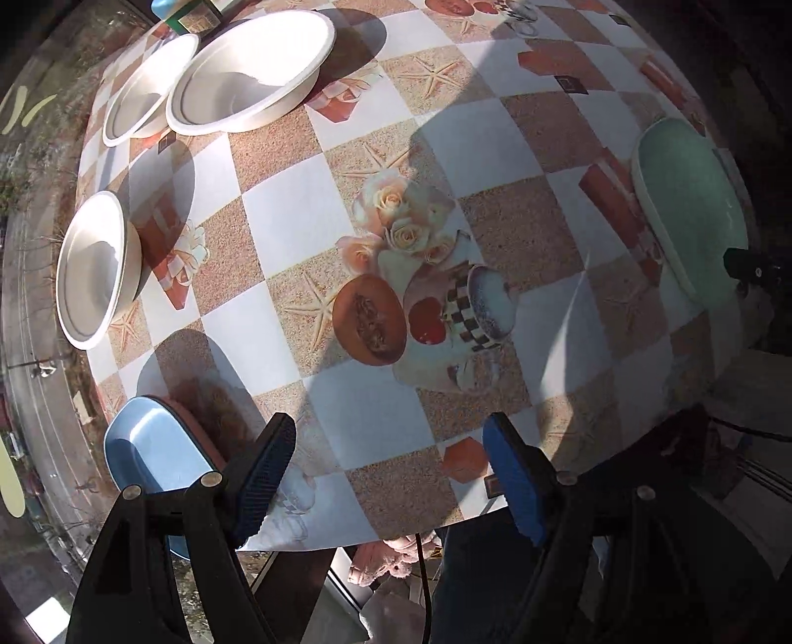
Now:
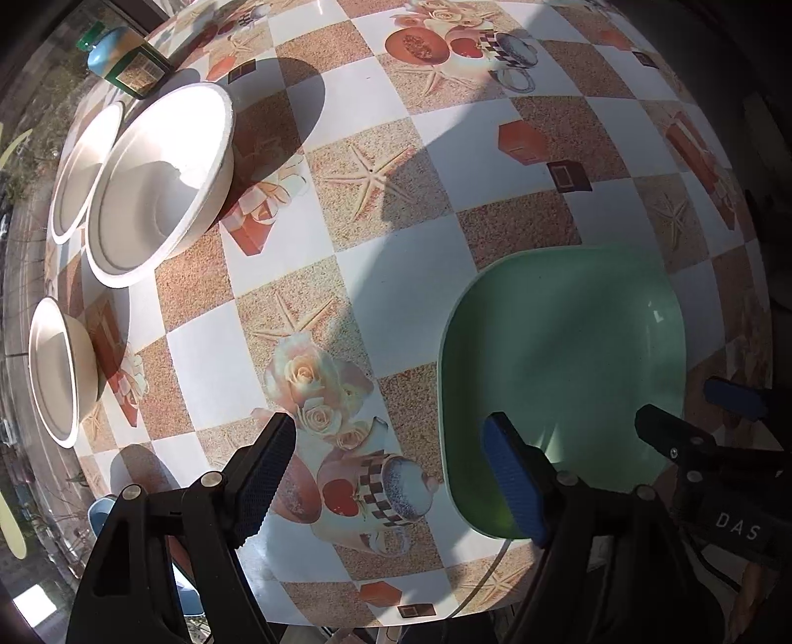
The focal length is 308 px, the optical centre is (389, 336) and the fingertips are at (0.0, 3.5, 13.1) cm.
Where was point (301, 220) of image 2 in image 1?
[382, 98]
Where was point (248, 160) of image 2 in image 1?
[327, 66]
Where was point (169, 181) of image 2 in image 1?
[246, 85]
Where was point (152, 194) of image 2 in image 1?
[228, 92]
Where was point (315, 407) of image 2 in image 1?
[403, 227]
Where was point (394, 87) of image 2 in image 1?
[439, 28]
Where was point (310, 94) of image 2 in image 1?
[374, 29]
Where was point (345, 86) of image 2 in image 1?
[401, 25]
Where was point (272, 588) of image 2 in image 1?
[336, 485]
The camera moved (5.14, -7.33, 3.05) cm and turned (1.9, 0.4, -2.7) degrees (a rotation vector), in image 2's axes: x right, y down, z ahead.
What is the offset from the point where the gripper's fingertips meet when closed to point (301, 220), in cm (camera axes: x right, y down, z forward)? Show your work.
In image 1: (382, 98)
Lens distortion: too large to triangulate
Depth by eye ~ 17.0 cm
Right of the camera ~ -5.3 cm
Down from the camera ~ -7.0 cm
From the fingertips = (right, down, depth) - fingertips = (-5.3, -7.0, 17.0) - (0.0, 3.5, 13.1) = (-5.3, -10.5, 3.9) cm
Would the fingertips close on that exact spot? no
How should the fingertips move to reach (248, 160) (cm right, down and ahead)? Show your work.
In image 1: (327, 66)
Lens distortion: too large to triangulate
Depth by eye ~ 17.2 cm
Right of the camera ~ -9.8 cm
Down from the camera ~ -12.3 cm
From the fingertips = (right, down, depth) - fingertips = (-9.8, -12.3, 17.2) - (0.0, 3.5, 13.1) = (-9.8, -15.8, 4.1) cm
Would the fingertips close on that exact spot? no
